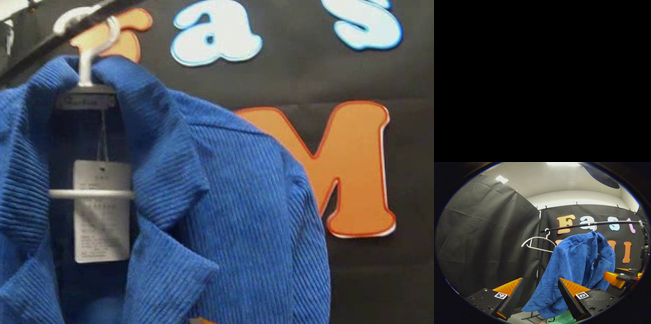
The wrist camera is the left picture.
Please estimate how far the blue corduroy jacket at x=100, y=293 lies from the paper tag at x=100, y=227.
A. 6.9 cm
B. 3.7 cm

A

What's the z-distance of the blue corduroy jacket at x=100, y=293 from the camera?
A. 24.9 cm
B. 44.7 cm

A

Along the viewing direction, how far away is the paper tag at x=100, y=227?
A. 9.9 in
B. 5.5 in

A

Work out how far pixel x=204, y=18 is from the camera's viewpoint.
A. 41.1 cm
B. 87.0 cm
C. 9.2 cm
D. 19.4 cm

B

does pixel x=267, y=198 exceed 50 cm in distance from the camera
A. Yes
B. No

B

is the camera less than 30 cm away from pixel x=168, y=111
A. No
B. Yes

B

